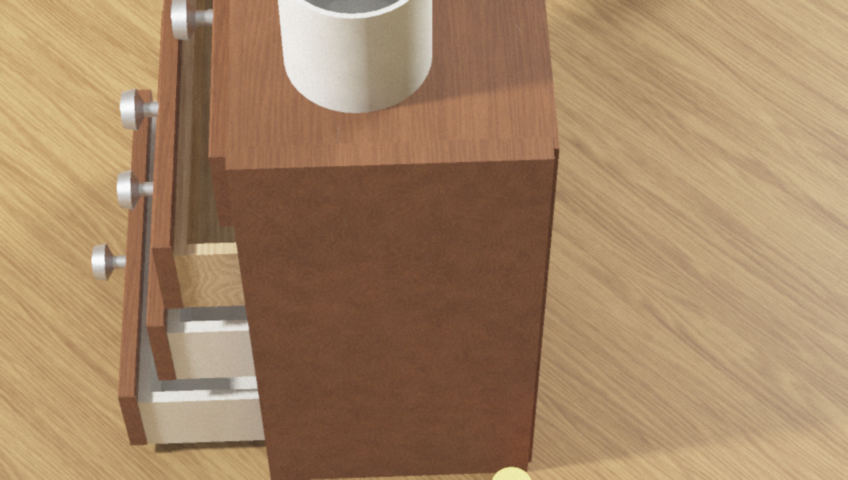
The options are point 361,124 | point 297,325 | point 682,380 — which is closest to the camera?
point 361,124

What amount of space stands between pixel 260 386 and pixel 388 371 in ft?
0.280

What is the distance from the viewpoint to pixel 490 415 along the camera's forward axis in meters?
1.326

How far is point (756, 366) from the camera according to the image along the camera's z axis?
1.445 m

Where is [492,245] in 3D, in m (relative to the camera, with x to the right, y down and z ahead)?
(0.040, 0.003, 1.156)

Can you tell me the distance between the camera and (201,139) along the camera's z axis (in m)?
1.317

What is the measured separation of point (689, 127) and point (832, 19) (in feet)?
0.561

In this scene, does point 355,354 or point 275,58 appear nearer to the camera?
point 275,58

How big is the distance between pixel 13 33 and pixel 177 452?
0.426 m

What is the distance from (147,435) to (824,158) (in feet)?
1.895

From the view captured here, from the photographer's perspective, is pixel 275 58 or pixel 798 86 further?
pixel 798 86

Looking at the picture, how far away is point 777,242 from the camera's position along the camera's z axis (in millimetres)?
1507

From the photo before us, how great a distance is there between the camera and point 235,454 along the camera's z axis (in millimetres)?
1405

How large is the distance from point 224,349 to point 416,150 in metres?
0.266

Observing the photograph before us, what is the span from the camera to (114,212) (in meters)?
1.525

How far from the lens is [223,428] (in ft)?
4.521

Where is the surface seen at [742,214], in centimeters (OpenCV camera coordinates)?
(24.8, -2.0, 152.2)

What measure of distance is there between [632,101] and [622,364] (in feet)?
0.815

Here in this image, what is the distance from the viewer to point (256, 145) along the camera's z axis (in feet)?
3.589

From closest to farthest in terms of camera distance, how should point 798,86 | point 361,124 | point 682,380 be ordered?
point 361,124 < point 682,380 < point 798,86

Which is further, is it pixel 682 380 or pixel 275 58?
pixel 682 380

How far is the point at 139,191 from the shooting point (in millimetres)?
1358

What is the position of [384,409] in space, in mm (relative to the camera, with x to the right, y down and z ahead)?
(-27, 114, 1313)
